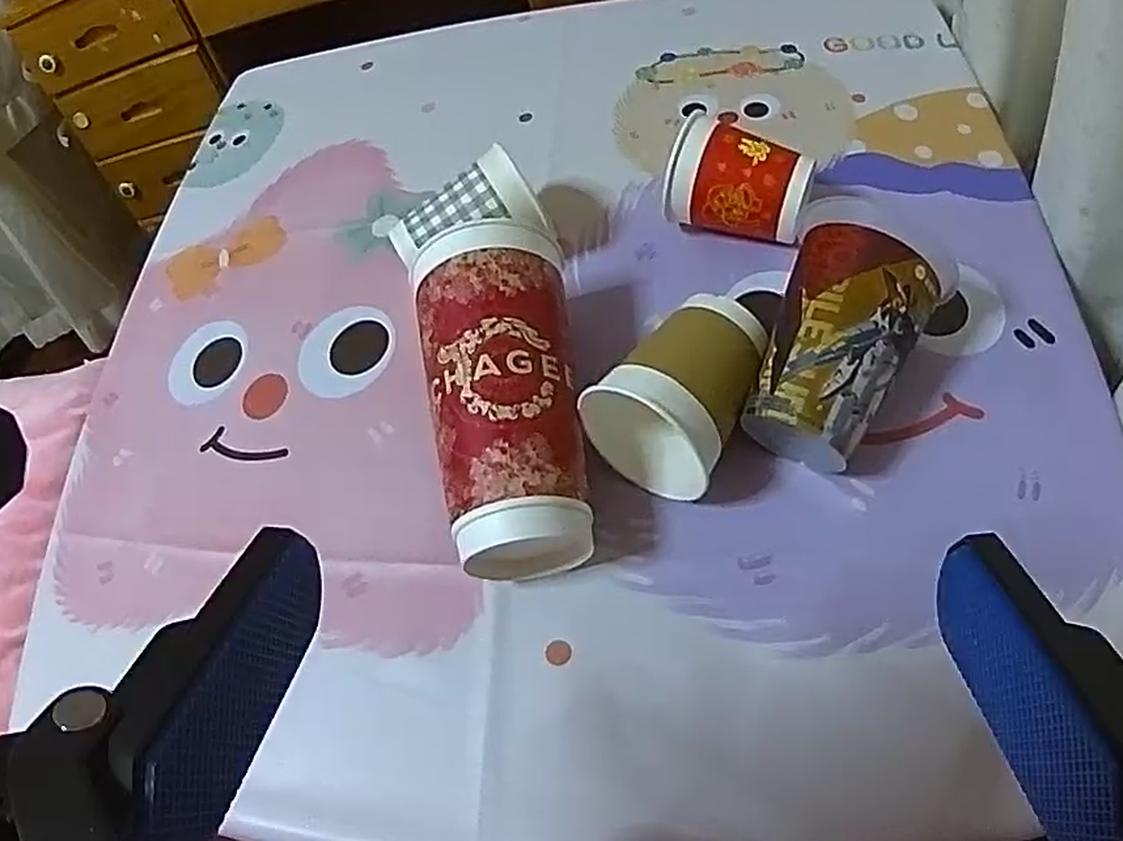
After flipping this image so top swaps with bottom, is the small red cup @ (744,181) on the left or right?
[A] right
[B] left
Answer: A
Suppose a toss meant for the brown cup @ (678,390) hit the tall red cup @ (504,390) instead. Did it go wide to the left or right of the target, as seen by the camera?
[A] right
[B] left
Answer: B
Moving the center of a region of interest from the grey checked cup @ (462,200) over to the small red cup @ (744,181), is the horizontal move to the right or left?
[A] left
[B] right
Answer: B
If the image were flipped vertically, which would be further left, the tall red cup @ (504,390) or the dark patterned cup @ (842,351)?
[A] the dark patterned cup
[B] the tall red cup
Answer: B
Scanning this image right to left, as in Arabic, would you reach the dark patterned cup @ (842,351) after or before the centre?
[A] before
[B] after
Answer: A
